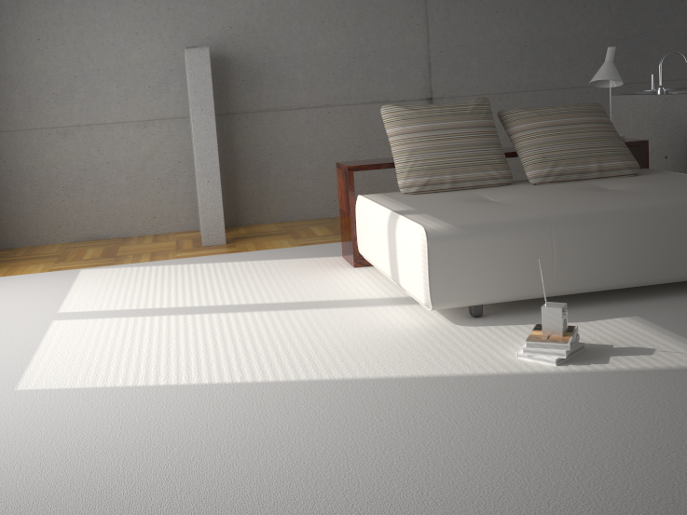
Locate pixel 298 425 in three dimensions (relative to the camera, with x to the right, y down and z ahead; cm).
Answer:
(-17, 63, 316)

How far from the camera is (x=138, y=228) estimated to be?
7.80 metres

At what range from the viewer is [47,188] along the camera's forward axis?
755cm

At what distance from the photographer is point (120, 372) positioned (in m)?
3.87

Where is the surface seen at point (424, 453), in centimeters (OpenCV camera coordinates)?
(27, 66, 287)

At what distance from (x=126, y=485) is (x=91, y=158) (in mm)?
5378

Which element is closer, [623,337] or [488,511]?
[488,511]

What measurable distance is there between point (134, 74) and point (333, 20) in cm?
196

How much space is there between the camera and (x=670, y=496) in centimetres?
250

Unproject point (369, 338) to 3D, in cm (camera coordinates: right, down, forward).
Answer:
(13, 40, 417)

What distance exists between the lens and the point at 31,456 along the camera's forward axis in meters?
3.01

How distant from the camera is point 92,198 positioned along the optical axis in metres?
7.65

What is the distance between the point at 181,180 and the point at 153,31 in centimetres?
142

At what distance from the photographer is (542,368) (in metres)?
3.61

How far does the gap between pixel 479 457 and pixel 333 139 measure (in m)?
5.54

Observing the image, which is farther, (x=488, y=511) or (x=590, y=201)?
(x=590, y=201)

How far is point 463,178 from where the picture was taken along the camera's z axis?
5483 mm

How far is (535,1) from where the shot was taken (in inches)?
322

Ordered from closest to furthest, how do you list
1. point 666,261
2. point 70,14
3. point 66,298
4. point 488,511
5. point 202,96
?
point 488,511 → point 666,261 → point 66,298 → point 202,96 → point 70,14

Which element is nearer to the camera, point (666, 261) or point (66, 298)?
point (666, 261)

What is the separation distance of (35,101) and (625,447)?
6268 millimetres

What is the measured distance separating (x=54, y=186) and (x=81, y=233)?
1.65 ft

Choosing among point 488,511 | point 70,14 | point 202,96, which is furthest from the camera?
point 70,14
